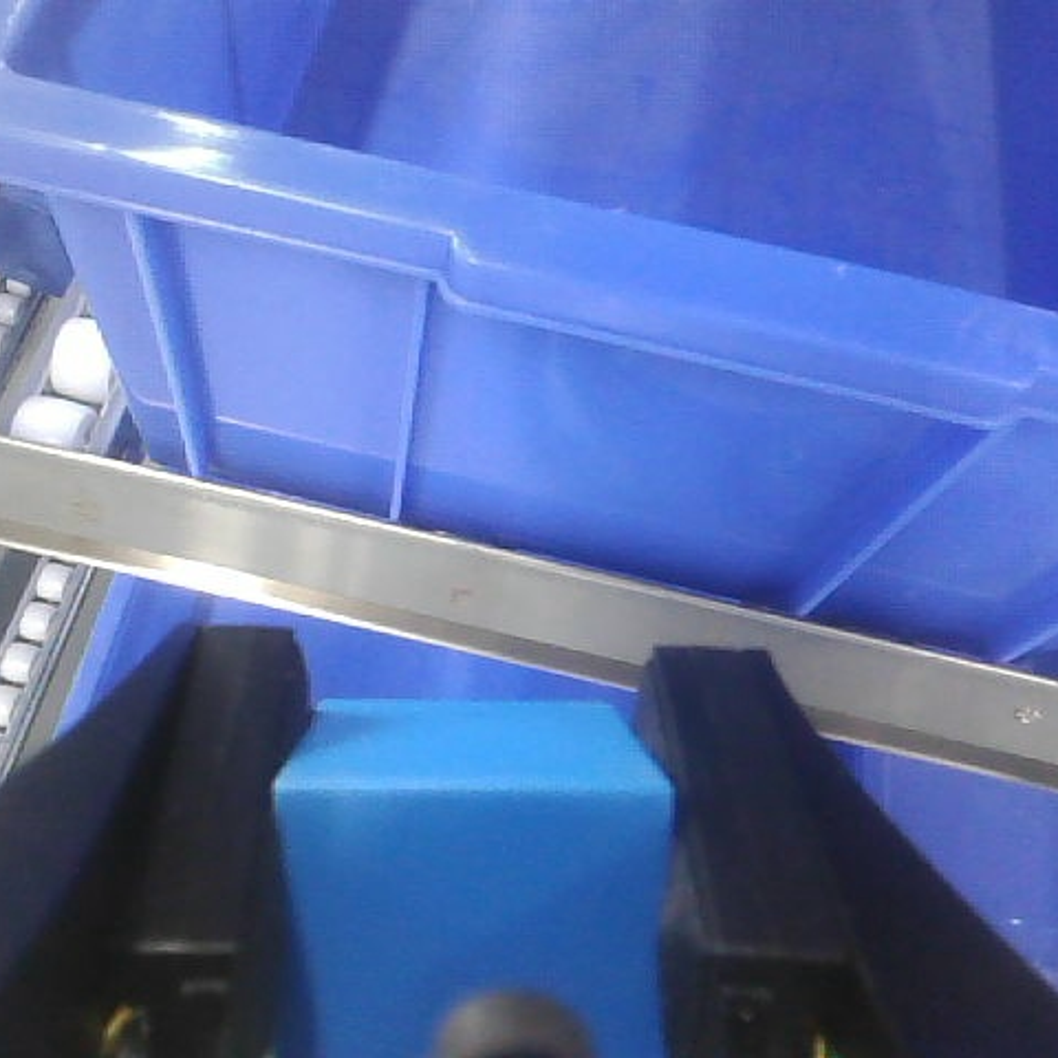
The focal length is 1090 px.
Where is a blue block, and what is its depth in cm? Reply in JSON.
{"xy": [474, 843], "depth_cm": 9.3}
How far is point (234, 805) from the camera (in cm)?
9.1
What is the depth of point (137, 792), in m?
0.089
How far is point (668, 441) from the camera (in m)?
0.283
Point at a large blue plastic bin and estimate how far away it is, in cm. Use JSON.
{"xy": [768, 303], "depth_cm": 21.7}
